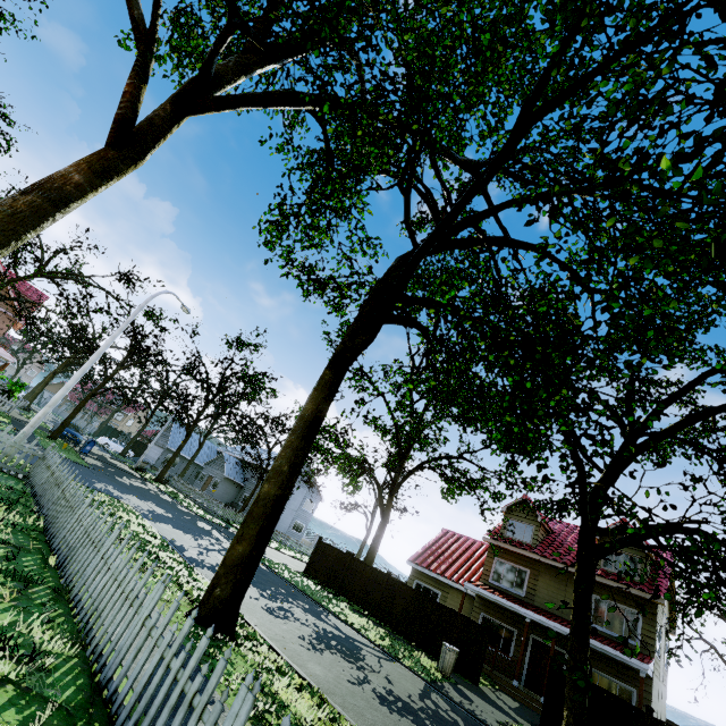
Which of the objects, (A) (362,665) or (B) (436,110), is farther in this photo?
(B) (436,110)

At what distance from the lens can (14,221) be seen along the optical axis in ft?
29.8

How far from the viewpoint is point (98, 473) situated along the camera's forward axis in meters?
20.5

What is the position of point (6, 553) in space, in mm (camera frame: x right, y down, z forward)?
(-5363, 2856, 5457)

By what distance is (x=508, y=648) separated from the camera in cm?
1875

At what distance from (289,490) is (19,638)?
494cm

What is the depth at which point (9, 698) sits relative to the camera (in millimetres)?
3074

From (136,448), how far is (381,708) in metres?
56.1

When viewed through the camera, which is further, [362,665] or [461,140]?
[461,140]

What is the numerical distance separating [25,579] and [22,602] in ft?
2.24

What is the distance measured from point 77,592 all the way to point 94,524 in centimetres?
123

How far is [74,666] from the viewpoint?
3916 mm

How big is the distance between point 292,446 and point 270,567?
44.6 feet

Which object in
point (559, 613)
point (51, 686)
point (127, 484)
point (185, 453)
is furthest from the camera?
point (185, 453)

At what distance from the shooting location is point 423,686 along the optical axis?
1109 centimetres

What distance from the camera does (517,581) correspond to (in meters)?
20.3

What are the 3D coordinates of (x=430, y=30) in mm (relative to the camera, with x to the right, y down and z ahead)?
(3388, -16710, 18219)

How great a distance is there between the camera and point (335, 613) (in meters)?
15.5

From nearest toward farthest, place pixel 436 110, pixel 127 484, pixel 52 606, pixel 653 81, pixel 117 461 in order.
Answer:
pixel 52 606
pixel 653 81
pixel 436 110
pixel 127 484
pixel 117 461

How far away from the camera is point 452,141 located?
19.2m

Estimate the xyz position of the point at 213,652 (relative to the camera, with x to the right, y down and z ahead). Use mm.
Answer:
(-2472, 4803, 6016)

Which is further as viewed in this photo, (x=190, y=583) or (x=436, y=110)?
(x=436, y=110)

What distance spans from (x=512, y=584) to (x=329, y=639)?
547 inches
